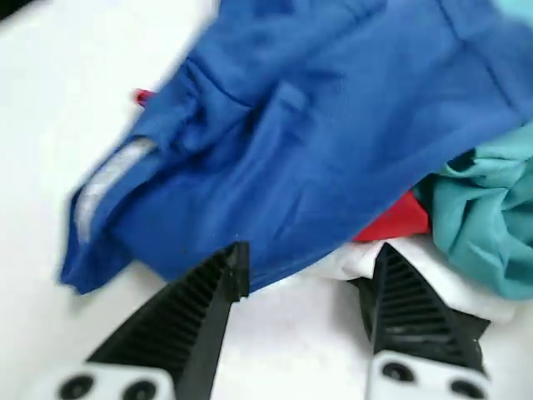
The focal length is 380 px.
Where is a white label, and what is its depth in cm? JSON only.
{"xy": [119, 164], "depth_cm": 23.4}
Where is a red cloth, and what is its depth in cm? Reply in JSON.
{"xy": [405, 218], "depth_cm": 19.5}
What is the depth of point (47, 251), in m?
0.276
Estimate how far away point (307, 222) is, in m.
0.176
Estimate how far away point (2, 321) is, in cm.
27.1
